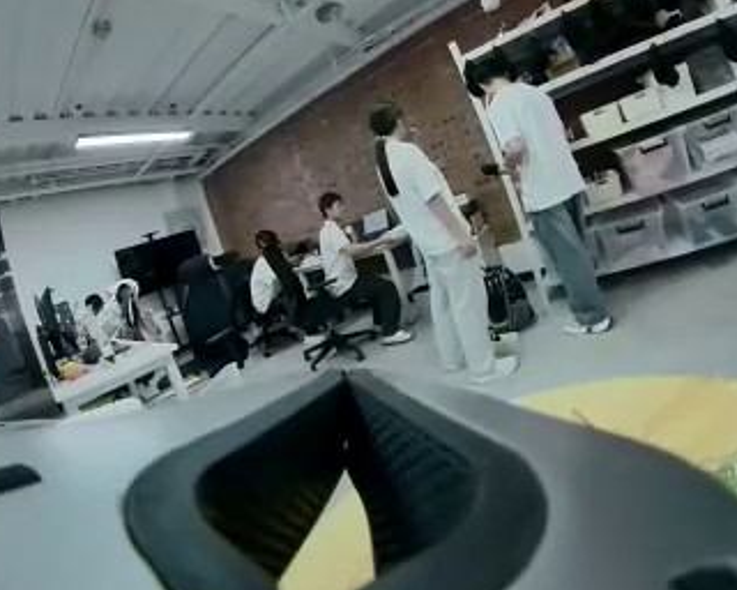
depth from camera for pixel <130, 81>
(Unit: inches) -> 90.8 inches.
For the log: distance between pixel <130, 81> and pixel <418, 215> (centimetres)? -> 286.1 centimetres.
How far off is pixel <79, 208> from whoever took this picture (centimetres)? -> 351.0 centimetres.
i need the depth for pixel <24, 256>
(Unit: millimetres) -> 3077 millimetres.
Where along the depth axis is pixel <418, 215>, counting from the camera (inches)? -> 66.8 inches.
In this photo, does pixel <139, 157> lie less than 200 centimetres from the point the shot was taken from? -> Nope.
